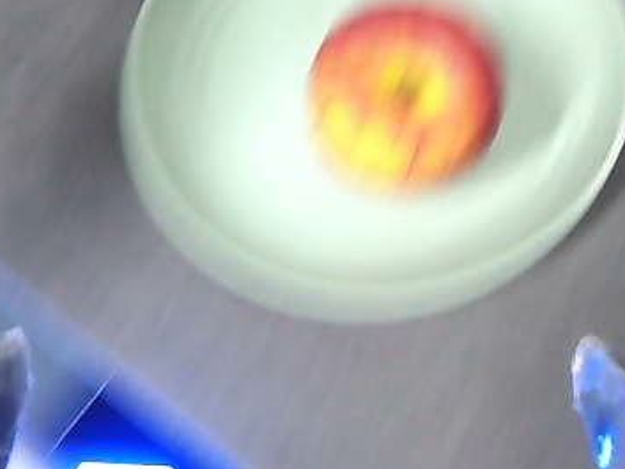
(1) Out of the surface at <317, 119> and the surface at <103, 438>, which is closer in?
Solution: the surface at <317, 119>
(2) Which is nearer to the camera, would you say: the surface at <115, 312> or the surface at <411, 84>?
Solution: the surface at <411, 84>
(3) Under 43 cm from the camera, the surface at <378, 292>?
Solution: yes
